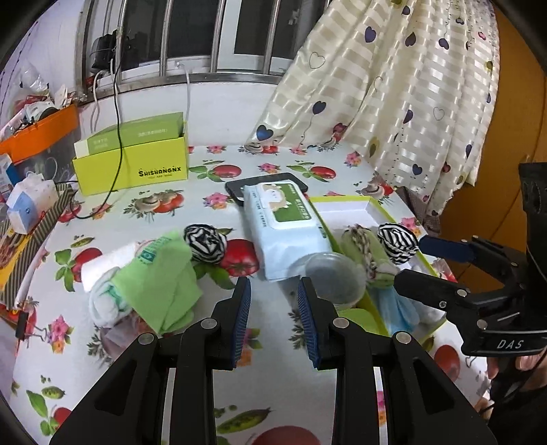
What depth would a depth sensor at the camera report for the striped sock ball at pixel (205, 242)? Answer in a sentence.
From the viewpoint of this photo, the striped sock ball at pixel (205, 242) is 10.3 inches away.
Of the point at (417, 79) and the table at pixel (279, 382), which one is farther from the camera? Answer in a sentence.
Seen from the camera, of the table at pixel (279, 382) and the point at (417, 79) the further one is the point at (417, 79).
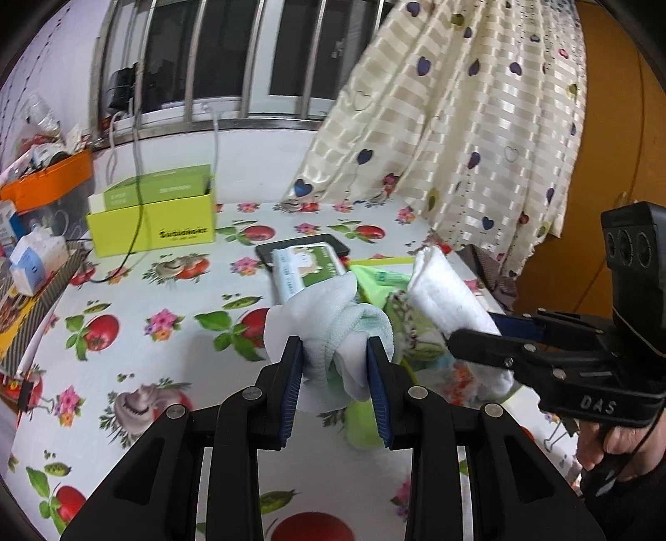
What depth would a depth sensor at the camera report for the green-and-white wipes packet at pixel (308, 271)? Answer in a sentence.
From the viewpoint of this photo, the green-and-white wipes packet at pixel (308, 271) is 11.9 inches away.
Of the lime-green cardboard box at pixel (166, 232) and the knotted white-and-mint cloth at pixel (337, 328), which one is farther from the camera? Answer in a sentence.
Seen from the camera, of the knotted white-and-mint cloth at pixel (337, 328) and the lime-green cardboard box at pixel (166, 232) the further one is the lime-green cardboard box.
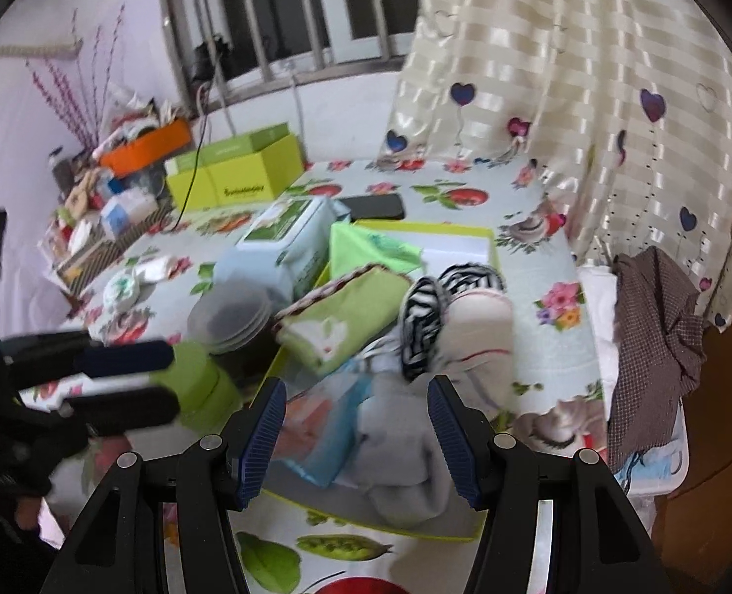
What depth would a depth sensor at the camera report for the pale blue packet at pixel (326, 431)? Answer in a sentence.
From the viewpoint of this photo, the pale blue packet at pixel (326, 431) is 5.6 inches away.
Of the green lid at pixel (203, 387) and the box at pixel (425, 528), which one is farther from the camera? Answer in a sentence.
Seen from the camera, of the box at pixel (425, 528) and the green lid at pixel (203, 387) the further one is the green lid.
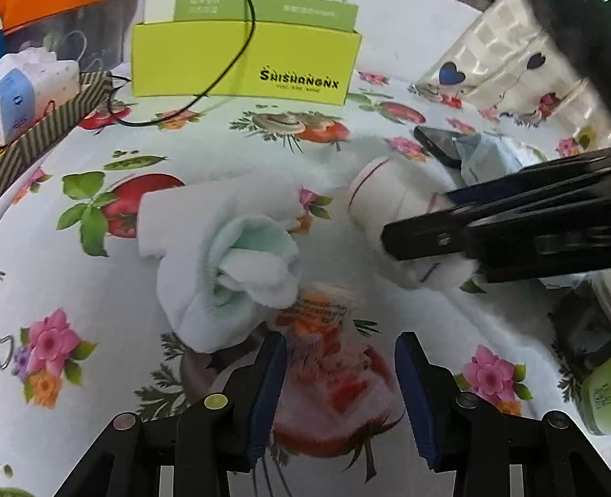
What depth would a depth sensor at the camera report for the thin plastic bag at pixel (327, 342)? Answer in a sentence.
From the viewpoint of this photo, the thin plastic bag at pixel (327, 342) is 5.9 inches away.
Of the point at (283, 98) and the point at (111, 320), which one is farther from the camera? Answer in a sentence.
Seen from the camera, of the point at (111, 320) and the point at (283, 98) the further one is the point at (283, 98).
